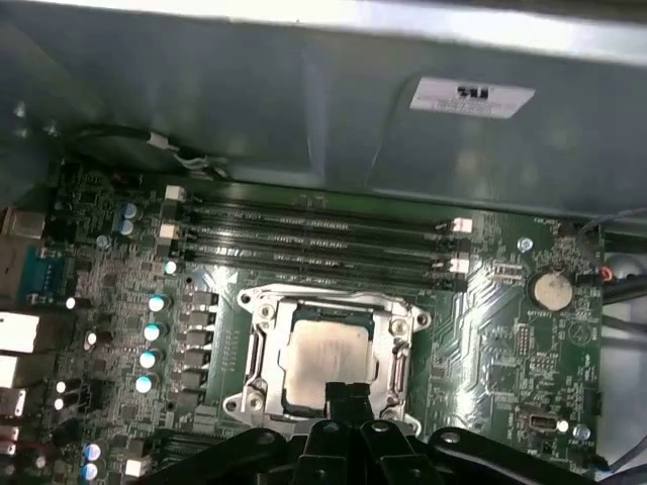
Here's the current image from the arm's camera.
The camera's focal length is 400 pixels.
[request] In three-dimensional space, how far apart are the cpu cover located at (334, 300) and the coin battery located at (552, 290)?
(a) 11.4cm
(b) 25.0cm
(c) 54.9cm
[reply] (a)
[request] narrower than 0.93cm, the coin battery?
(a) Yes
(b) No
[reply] (b)
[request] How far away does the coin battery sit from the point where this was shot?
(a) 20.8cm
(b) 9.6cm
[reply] (a)
